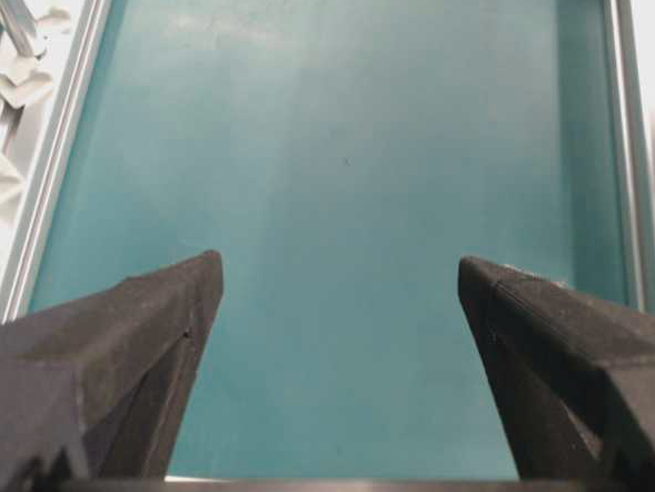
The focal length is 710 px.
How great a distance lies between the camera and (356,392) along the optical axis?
0.27 m

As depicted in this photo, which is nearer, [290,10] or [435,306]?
[435,306]

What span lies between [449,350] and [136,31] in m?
0.21

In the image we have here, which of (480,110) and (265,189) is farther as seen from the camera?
(480,110)

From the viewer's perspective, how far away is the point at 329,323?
0.934ft

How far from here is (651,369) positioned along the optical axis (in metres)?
0.09

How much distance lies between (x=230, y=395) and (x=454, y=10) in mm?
218

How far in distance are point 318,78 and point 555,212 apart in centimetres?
12.4

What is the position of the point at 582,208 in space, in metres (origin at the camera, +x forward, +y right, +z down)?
(0.312, 0.112, -0.016)

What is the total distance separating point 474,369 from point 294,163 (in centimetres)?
11.7

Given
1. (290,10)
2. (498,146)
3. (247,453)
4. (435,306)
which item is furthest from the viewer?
(290,10)

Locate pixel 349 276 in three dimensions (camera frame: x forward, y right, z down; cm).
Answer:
(29.3, 0.9, 1.3)

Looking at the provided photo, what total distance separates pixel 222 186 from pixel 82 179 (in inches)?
2.38

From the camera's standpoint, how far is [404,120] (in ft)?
1.07

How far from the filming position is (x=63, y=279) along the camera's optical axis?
286 millimetres

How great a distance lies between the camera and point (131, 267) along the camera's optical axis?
29.0 centimetres

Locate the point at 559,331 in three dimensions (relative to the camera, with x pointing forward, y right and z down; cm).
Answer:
(10.7, 3.5, 1.3)

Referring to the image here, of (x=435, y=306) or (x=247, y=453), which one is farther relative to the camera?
(x=435, y=306)

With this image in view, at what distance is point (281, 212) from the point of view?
304 millimetres

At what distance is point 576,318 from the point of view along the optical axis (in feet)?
0.36

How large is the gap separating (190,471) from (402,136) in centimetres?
16.9

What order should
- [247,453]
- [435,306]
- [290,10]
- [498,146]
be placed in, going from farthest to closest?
[290,10] → [498,146] → [435,306] → [247,453]

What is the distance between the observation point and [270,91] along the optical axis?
1.077 ft
